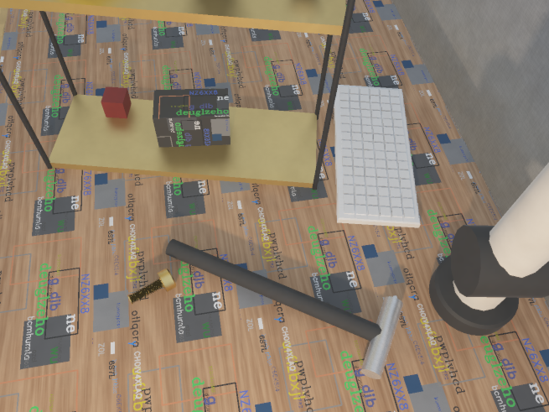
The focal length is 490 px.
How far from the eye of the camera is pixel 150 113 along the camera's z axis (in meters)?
0.874

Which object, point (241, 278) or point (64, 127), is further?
point (64, 127)

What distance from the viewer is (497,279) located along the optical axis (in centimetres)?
58.5

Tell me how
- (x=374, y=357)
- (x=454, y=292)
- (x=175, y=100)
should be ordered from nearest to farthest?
(x=374, y=357), (x=454, y=292), (x=175, y=100)

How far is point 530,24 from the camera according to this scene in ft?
2.907

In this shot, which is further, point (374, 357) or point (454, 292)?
point (454, 292)

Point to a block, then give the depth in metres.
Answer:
[116, 102], 0.834 metres

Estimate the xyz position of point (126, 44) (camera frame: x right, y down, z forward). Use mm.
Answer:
(-294, -323, 990)

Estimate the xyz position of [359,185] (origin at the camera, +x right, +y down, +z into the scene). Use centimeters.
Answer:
(13.8, -3.3, 80.7)

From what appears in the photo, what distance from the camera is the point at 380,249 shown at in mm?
760

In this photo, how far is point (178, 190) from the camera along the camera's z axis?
0.803 metres

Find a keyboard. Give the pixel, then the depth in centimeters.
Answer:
(373, 159), 83.9 centimeters

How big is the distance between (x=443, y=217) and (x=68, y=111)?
0.664 metres

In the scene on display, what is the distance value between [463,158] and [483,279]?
1.121 feet

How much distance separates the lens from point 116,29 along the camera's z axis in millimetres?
1012

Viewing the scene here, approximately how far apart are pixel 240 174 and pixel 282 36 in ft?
1.231

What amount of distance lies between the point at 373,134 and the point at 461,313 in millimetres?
345

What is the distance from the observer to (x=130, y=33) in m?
1.009

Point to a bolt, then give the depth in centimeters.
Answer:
(154,286), 68.7 centimeters

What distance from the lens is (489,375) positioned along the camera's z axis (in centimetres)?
66.2
